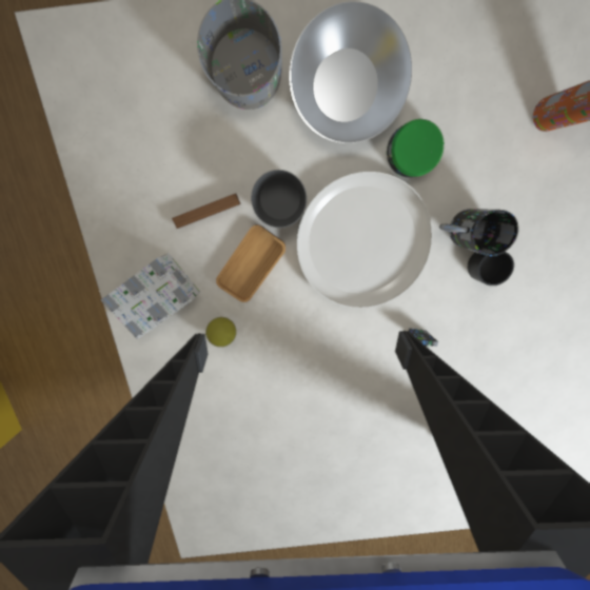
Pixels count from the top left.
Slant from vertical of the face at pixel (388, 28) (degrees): 36 degrees
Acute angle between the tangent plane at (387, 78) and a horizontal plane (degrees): 44 degrees
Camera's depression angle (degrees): 73 degrees
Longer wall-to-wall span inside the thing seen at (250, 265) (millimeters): 127 mm
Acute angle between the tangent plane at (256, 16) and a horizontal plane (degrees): 89 degrees
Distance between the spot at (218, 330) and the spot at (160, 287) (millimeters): 123 mm
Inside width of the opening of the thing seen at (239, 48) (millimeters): 108 mm
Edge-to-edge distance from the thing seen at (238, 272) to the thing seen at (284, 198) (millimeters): 18 mm
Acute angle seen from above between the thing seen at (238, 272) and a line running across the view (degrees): 54 degrees
